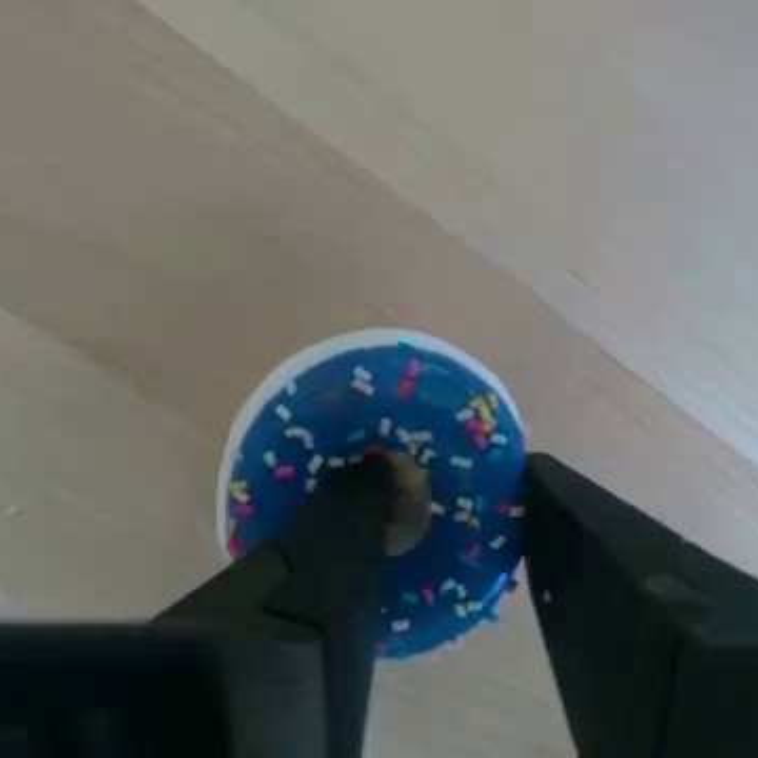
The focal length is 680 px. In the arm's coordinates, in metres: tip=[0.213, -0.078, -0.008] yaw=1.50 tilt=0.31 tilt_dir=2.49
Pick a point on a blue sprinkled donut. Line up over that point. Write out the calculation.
Blue sprinkled donut: pixel (382, 390)
Going straight down, the gripper lands at: (462, 491)
Error right in the picture ≈ -0.015 m
Error up in the picture ≈ 0.019 m
Picture right, in the arm's axes = (cos(yaw), sin(yaw)) = (cos(1.50), sin(1.50)) = (0.071, 0.997)
Picture up, in the arm's axes = (-sin(yaw), cos(yaw)) = (-0.997, 0.071)
Move = error right · picture right + error up · picture up = -0.015 · (0.071, 0.997) + 0.019 · (-0.997, 0.071) = (-0.020, -0.014) m
Goal = tip + move = (0.213, -0.078) + (-0.020, -0.014) = (0.193, -0.092) m
Length of the move = √((-0.020)² + (-0.014)²) = 0.024 m
Already lined up (within 0.02 m)? 0.024 ≥ 0.02, so no
